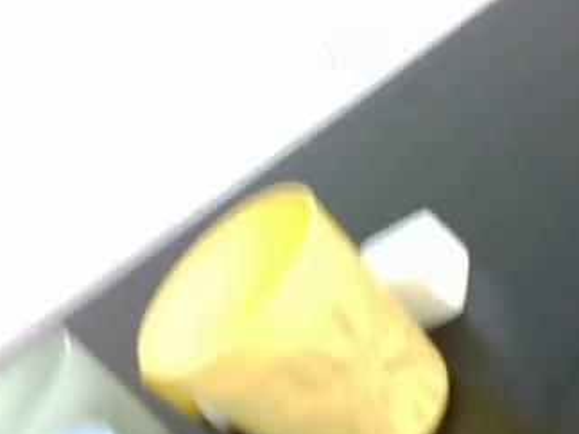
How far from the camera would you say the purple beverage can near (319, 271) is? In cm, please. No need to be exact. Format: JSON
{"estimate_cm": null}
Say the depth of pixel (4, 63). In cm, please. No need to be exact. Format: JSON
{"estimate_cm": 63}
Can you tell how far pixel (8, 153) is from the camera? In cm, please. No need to be exact. Format: JSON
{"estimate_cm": 66}
Point to the yellow cup. Format: JSON
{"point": [298, 341]}
